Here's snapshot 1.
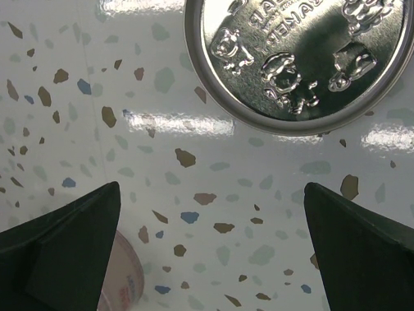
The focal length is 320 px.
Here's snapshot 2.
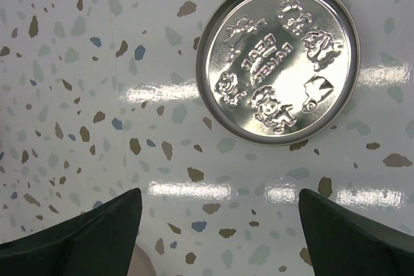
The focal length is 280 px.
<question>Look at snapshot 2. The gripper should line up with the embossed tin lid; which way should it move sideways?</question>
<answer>right</answer>
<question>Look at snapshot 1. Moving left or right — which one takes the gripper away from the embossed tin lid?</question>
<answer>left</answer>
